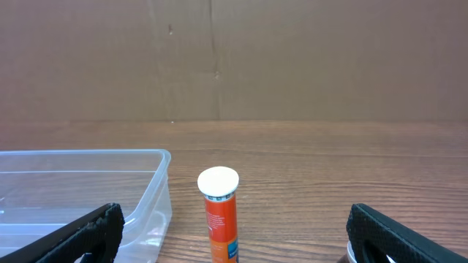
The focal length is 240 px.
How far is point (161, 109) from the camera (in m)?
0.646
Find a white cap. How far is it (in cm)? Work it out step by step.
Pixel: (218, 179)
Edge pixels: (197, 181), (238, 181)
Span in the image = 238 - 197 = 41 px
Real span ~ 3.4 cm
Distance from the camera = focal length * real span / span in the image = 240 * 3.4 / 41 = 19.9 cm
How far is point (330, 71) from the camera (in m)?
0.557
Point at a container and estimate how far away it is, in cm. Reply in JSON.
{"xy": [59, 183], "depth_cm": 36.4}
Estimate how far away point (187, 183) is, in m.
0.409
